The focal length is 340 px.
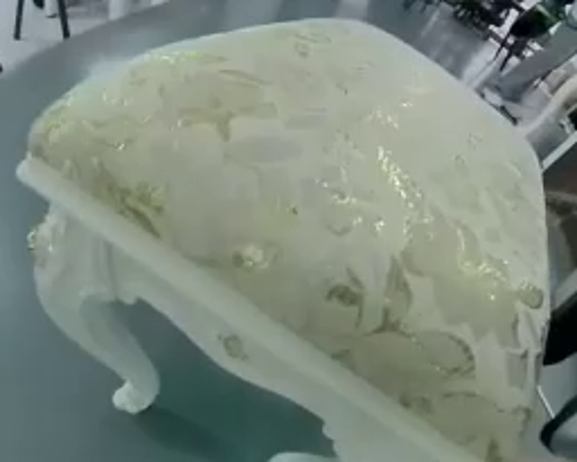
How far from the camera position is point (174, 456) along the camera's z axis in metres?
0.390

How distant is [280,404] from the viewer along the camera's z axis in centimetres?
48.2

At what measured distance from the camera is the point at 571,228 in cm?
120.5

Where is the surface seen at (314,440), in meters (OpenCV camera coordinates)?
(0.034, 0.319, 0.453)

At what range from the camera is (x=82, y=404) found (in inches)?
15.87

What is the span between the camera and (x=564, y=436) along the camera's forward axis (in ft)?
0.297

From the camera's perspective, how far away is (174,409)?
1.441 ft

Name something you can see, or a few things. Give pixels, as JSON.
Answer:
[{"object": "stool", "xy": [309, 235]}]

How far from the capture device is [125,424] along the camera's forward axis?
403mm

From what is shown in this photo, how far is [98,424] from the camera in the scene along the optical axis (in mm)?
391
